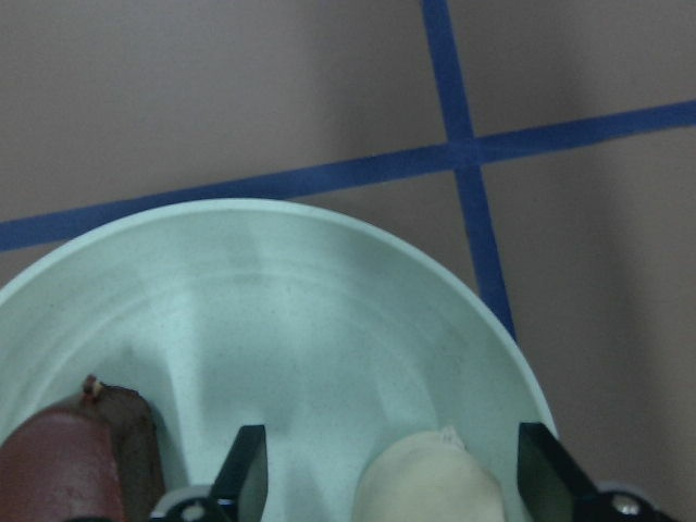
Q: What is the depth value of the spot at pixel (647, 494)? Tell me briefly.
A: Maybe 18.3 cm.
Q: For this image, determine the depth of the spot at pixel (34, 52). Tell me briefly.
A: About 17.1 cm from the camera.
Q: Depth estimate for the spot at pixel (617, 286), please. Tell me briefly.
A: Somewhere near 18.5 cm.
Q: Distance between the spot at pixel (647, 494) and the spot at pixel (617, 286) please
Tell me briefly.
A: Roughly 7.7 cm in a straight line.
Q: What's the z-distance of the spot at pixel (149, 396) from the camera? Tell me briefly.
A: The depth is 16.7 cm.
Q: How far does the spot at pixel (204, 427) lie from the point of view of this shot? Tell me briefly.
A: Looks like 16.8 cm.
Q: how far is it the spot at pixel (34, 52) to the spot at pixel (149, 396)
Tell me briefly.
A: It comes to 12.3 cm.
Q: Where along the depth axis is the spot at pixel (521, 88), counting from the camera? Tell me briefly.
A: Roughly 18.5 cm from the viewpoint.
